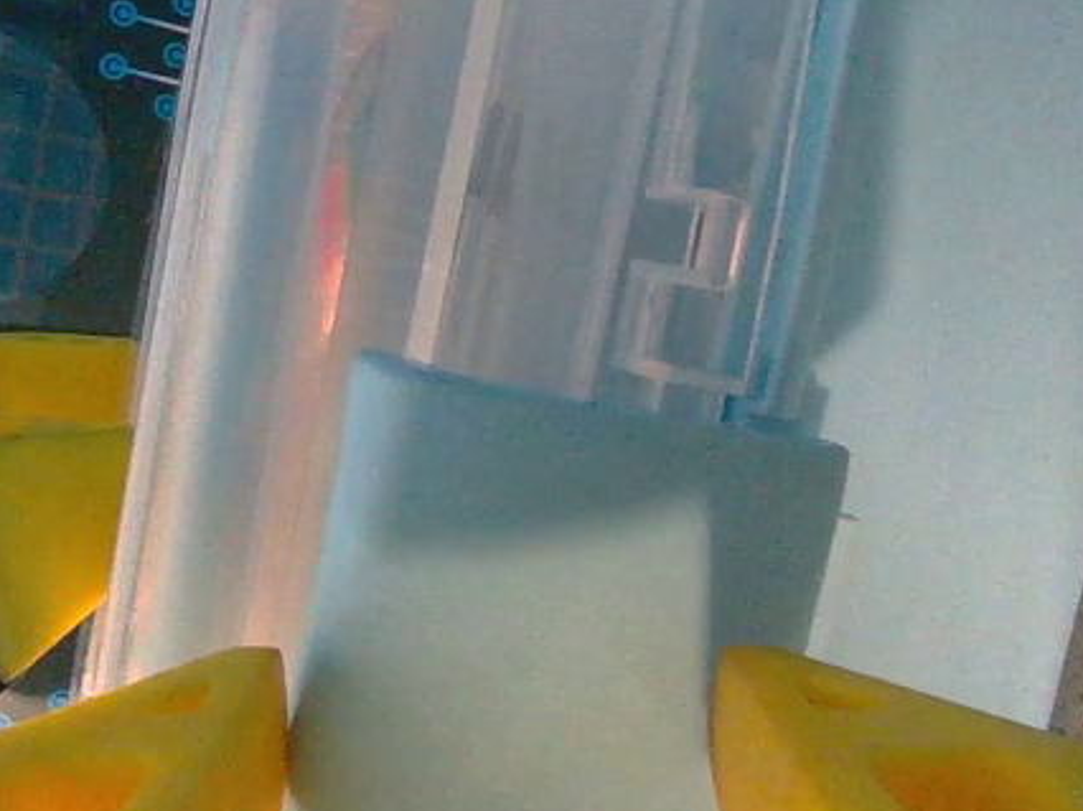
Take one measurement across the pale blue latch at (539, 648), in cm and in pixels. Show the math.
True span ≈ 3.6 cm
Opposite edges: (313, 605), (710, 681)
Span in the image = √((710 - 313)² + (681 - 605)²) = 404 px
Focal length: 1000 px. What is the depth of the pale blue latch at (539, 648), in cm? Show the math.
Depth = focal length · true span / span in the image = 1000 · 3.6 / 404 = 8.9 cm
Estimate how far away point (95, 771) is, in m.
0.070
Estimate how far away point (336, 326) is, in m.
0.103
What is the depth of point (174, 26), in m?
0.692
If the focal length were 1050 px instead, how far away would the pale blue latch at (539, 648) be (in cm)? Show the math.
Depth = focal length · true span / span in the image = 1050 · 3.6 / 404 = 9.4 cm
